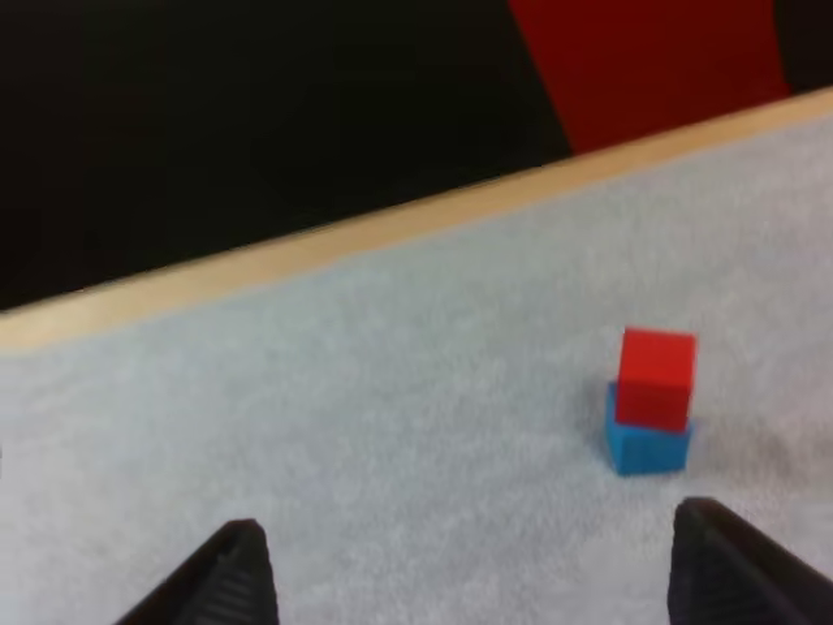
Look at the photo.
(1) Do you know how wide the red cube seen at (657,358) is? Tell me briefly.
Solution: Maybe 38 mm.
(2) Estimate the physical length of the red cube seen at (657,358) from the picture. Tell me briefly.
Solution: close to 53 mm
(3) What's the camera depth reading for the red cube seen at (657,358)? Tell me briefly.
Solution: The depth is 433 mm.
